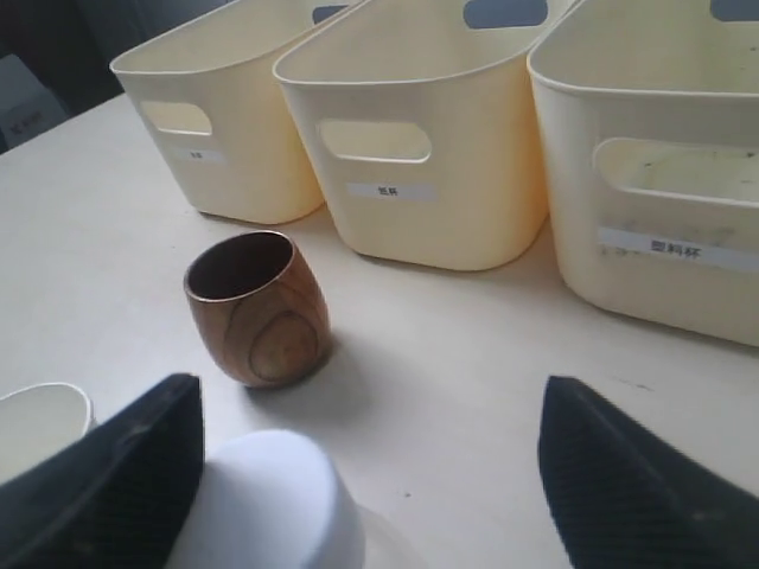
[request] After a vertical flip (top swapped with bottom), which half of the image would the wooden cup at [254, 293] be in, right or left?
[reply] left
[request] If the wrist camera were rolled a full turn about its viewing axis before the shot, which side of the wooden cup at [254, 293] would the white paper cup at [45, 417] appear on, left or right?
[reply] left
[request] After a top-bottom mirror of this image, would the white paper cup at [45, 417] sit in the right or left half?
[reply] left
